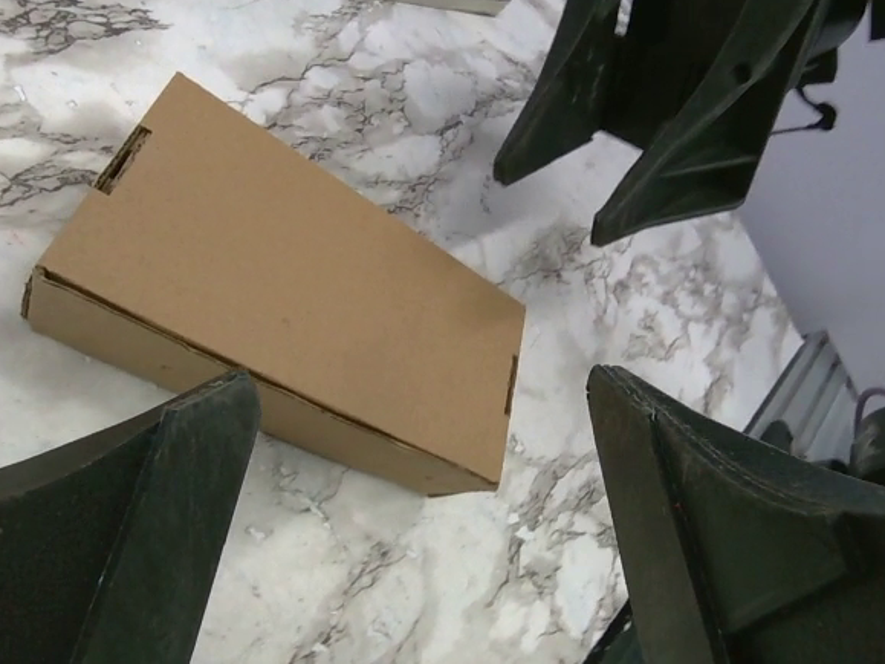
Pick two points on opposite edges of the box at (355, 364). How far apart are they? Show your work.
Actual span: about 17.9 cm
Edge pixels: (92, 191), (502, 461)
Apparent span = sqrt((502 - 92)^2 + (461 - 191)^2) = 491 px
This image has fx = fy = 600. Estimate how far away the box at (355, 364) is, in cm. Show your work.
Depth = focal length * actual span / apparent span = 600 * 17.9 / 491 = 21.9 cm
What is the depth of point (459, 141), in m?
0.392
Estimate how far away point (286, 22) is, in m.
0.330
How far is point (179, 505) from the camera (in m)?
0.105
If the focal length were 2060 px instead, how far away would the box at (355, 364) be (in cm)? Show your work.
Depth = focal length * actual span / apparent span = 2060 * 17.9 / 491 = 75.1 cm
